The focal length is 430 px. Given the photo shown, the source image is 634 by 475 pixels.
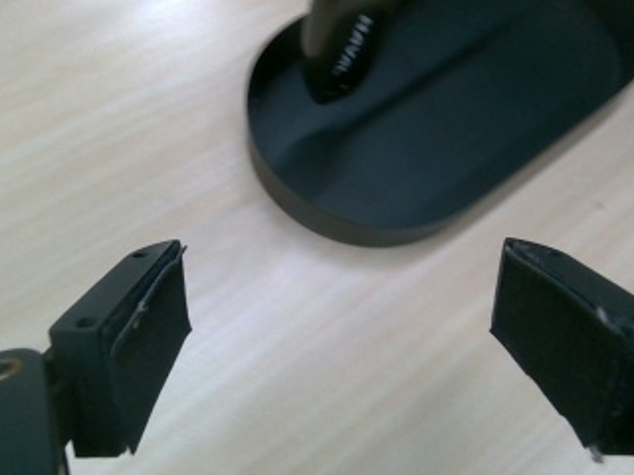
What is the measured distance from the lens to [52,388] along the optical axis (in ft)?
0.195

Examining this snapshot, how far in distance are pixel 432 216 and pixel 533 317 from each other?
0.172m

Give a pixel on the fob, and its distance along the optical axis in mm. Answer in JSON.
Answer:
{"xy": [339, 50], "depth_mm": 199}

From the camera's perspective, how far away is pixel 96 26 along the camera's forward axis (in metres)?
0.275

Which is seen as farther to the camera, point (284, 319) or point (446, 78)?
point (446, 78)

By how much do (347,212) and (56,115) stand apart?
0.595 ft

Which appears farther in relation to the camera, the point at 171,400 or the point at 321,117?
the point at 321,117

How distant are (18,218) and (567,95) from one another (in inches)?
13.78

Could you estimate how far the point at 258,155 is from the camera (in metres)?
0.231

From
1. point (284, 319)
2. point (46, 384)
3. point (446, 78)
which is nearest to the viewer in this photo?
point (46, 384)

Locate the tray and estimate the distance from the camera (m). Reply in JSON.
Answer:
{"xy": [434, 139], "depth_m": 0.273}

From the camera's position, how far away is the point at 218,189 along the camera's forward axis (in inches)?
9.54

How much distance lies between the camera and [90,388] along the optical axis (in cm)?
6.4

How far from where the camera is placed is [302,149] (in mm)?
258

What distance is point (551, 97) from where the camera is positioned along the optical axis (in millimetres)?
297

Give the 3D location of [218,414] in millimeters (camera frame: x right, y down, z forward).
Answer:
(-46, 83, 200)

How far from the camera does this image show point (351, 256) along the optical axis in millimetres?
237

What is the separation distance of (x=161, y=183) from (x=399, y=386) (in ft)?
0.550

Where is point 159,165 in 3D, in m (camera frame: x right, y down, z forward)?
(-0.091, -0.042, 0.244)
